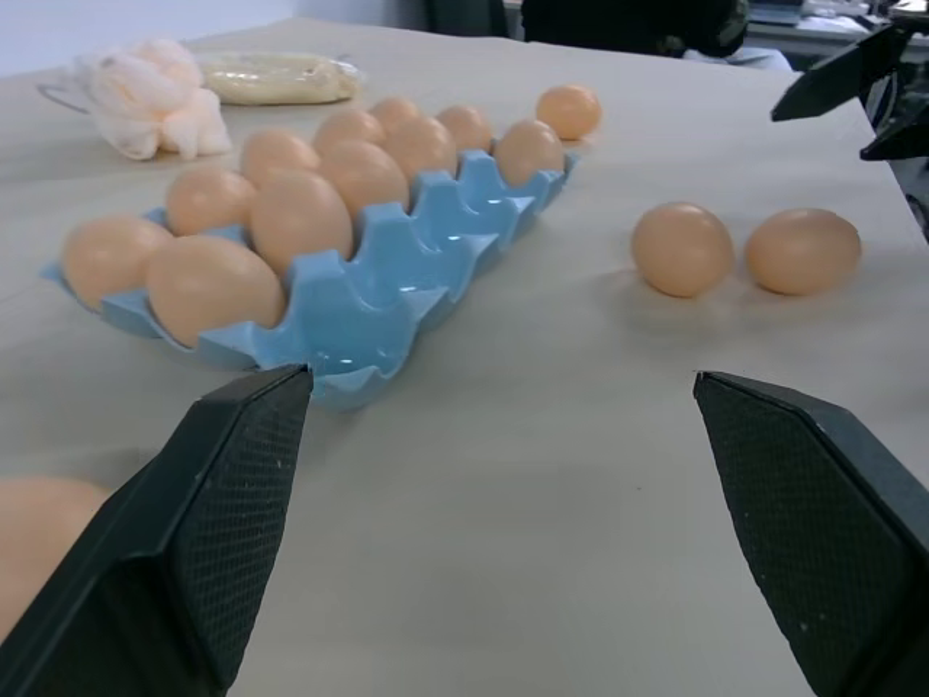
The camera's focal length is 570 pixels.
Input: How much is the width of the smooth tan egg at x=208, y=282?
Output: 4 centimeters
